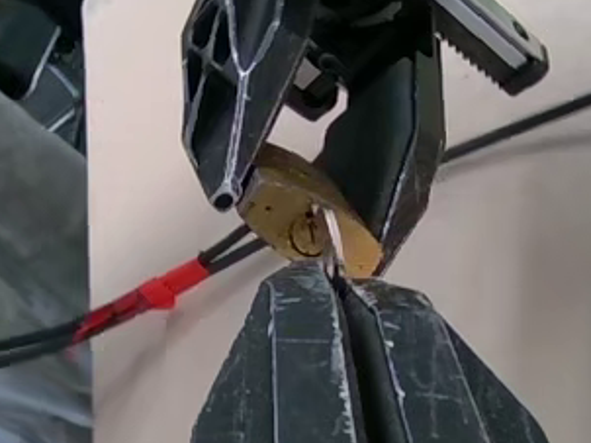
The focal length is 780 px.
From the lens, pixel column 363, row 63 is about 17 centimetres away.
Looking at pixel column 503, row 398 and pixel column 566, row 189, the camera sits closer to pixel column 503, row 398.
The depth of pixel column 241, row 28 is 13 centimetres.
